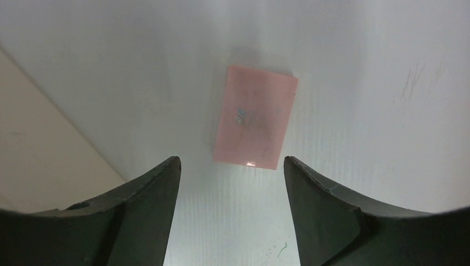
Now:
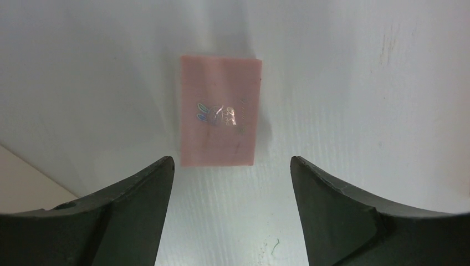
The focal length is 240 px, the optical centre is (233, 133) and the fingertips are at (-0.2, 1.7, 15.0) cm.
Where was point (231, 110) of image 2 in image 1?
[265, 117]
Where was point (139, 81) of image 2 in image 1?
[190, 82]
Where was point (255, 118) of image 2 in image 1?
[284, 128]
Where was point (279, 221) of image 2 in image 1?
[289, 226]
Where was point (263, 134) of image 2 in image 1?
[289, 144]
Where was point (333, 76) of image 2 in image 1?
[358, 101]
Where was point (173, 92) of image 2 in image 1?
[217, 95]
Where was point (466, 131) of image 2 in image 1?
out of view
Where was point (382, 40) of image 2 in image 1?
[406, 75]
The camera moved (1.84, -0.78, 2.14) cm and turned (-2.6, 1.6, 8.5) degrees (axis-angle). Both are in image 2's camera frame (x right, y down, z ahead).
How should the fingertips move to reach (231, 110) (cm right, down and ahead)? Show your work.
Match in image 1: (265, 117)
Lens distortion: small
Without the rotation = (265, 117) rotated by (2.6, -1.6, -8.5) degrees = (255, 102)
Parallax in x = 255 − 231 = 24 px
Pixels from centre = 255 − 233 = 22 px
Depth = (focal length × move right − pixels from centre × move ahead) ÷ parallax = (240 × 1.84 − 22 × 2.14) ÷ 24 = (441.6 − 47.08) ÷ 24 = 394.52 ÷ 24 = 16.4 cm
Right of the camera = (x − centre x) × depth ÷ focal length = (231 − 233) × 16.4 ÷ 240 = -0.1 cm
Down from the camera = (y − centre y) × depth ÷ focal length = (110 − 133) × 16.4 ÷ 240 = -1.6 cm
Offset = (right, down, depth) − fingertips = (-0.1, -1.6, 16.4) − (-0.2, 1.7, 15.0) = (0.1, -3.3, 1.4) cm
Between the fingers? no
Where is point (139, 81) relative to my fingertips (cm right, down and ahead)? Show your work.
Match in image 1: (190, 82)
Lens distortion: small
Without the rotation = (190, 82) rotated by (2.6, -1.6, -8.5) degrees = (175, 78)
Parallax in x = 175 − 139 = 36 px
Pixels from centre = 175 − 233 = -58 px
Depth = (focal length × move right − pixels from centre × move ahead) ÷ parallax = (240 × 1.84 − (-58) × 2.14) ÷ 36 = (441.6 − (-124.12)) ÷ 36 = 565.72 ÷ 36 = 15.7 cm
Right of the camera = (x − centre x) × depth ÷ focal length = (139 − 233) × 15.7 ÷ 240 = -6.1 cm
Down from the camera = (y − centre y) × depth ÷ focal length = (81 − 133) × 15.7 ÷ 240 = -3.4 cm
Offset = (right, down, depth) − fingertips = (-6.1, -3.4, 15.7) − (-0.2, 1.7, 15.0) = (-5.9, -5.1, 0.7) cm
Between the fingers? no
